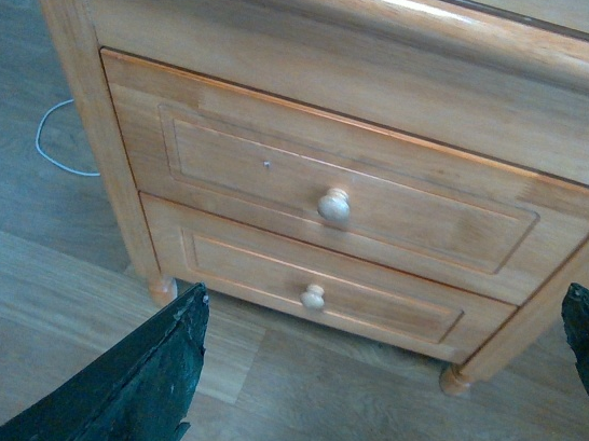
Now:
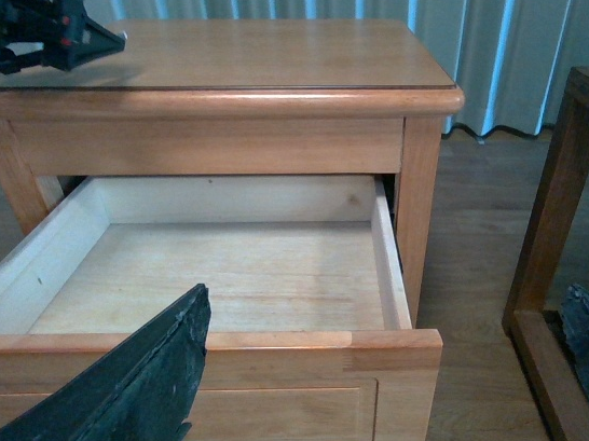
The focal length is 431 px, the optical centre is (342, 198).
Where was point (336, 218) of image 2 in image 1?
hidden
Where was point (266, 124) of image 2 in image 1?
[466, 70]
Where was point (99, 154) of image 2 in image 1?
[195, 41]
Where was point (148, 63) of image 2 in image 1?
out of view
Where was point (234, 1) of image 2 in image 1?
out of view
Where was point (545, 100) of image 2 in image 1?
out of view
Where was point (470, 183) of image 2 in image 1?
hidden
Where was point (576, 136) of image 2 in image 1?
out of view
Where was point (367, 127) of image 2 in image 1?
out of view
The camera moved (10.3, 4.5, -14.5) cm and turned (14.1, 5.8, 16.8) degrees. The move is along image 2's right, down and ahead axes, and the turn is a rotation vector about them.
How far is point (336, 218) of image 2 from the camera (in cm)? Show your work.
In image 1: hidden, so can't triangulate
Estimated depth ≈ 53.3 cm
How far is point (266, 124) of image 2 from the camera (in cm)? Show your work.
In image 1: (466, 70)
Lens distortion: small
Corrected for the turn = (466, 70) rotated by (-14.1, -5.8, -16.8) degrees = (391, 158)
Parallax in x = 391 − 266 = 125 px
Pixels from centre = 391 − 342 = 49 px
Depth = (focal length × move right − pixels from centre × move ahead) ÷ parallax = (431 × 10.3 − 49 × (-14.5)) ÷ 125 = (4439.3 − (-710.5)) ÷ 125 = 5149.8 ÷ 125 = 41.2 cm
